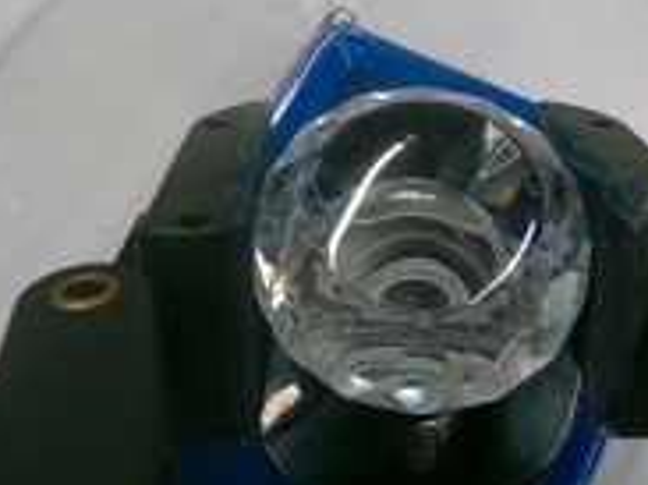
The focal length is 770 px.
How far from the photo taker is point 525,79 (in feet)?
0.56

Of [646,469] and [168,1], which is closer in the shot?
[646,469]

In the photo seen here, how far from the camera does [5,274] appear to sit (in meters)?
0.17

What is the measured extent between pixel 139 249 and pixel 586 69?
12.5 centimetres

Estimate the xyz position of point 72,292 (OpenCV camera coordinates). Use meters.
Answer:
(-0.025, 0.005, 0.079)

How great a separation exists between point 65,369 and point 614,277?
57 mm

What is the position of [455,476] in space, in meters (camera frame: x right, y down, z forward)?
(0.018, 0.032, 0.107)

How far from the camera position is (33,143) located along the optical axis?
0.18 meters

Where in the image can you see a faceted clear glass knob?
[423,253]

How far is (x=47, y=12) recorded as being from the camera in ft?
0.62

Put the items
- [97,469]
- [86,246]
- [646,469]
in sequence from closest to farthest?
[97,469] → [646,469] → [86,246]

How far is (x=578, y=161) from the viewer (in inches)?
3.73

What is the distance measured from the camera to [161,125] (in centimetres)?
17.5

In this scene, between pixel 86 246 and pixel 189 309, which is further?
pixel 86 246

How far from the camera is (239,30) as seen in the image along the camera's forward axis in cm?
18.3

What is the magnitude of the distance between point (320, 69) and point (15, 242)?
0.245 feet

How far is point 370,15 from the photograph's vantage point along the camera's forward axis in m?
0.18

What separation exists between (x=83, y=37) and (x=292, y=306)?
0.411 ft
